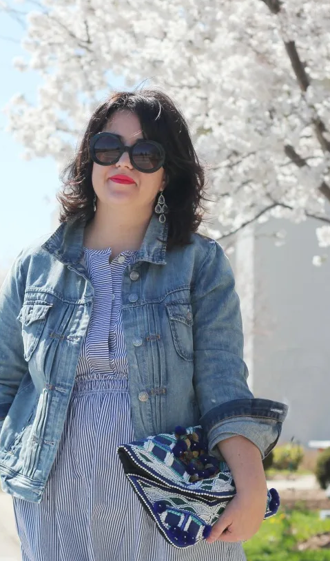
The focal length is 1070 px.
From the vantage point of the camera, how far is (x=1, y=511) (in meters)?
12.1

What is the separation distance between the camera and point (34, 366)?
267cm

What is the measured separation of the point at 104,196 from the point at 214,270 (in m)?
0.34

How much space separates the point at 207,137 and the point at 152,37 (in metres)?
1.21

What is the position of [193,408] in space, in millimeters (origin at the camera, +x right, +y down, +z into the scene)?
(72, 317, 2661)

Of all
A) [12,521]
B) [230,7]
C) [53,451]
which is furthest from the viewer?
[12,521]

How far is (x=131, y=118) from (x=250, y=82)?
6.03 m

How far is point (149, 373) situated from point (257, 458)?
1.07ft

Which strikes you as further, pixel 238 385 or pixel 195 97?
pixel 195 97

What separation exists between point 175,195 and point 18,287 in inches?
19.1

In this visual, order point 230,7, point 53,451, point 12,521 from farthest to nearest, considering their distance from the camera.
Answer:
1. point 12,521
2. point 230,7
3. point 53,451

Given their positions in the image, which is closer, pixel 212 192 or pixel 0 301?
pixel 0 301

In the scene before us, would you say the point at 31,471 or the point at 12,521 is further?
the point at 12,521

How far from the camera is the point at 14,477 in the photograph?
103 inches

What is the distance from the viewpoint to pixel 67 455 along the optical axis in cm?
256

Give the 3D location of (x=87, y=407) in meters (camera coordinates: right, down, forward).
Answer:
(-0.19, 0.30, 2.58)

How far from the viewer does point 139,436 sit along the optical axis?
2.52 meters

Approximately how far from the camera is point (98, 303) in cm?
269

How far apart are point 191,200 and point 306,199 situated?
6715mm

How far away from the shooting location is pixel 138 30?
936cm

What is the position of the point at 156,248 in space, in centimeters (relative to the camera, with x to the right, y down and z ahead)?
(-2, -8, 274)

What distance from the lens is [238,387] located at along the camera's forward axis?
260 centimetres

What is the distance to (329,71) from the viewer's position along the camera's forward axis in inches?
343
